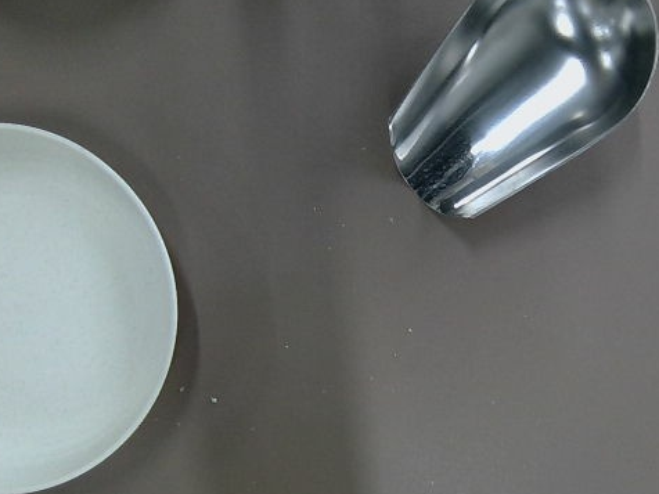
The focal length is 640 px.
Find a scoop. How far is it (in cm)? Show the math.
Position in the image: (529, 86)
Endpoints: (464, 12), (610, 131)
Size in the image = √((610 - 464)² + (131 - 12)²) = 188 px
True size ≈ 9.6 cm
Depth = focal length · true size / size in the image = 640 · 9.6 / 188 = 32.7 cm
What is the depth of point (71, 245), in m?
0.365
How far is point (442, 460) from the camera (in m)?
0.362
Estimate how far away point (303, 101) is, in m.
0.361
